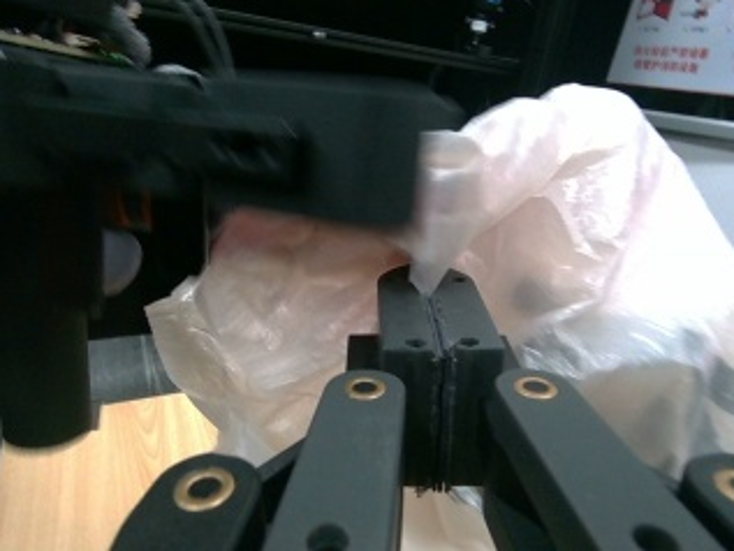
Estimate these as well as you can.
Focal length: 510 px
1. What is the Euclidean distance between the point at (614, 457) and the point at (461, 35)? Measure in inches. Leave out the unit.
63.6
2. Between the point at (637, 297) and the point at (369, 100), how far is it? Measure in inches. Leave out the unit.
3.6
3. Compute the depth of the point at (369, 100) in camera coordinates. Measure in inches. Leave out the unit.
3.3
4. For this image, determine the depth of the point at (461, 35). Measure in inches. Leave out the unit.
58.1
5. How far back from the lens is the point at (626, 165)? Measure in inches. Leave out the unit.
5.4
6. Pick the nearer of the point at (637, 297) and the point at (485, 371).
point at (485, 371)
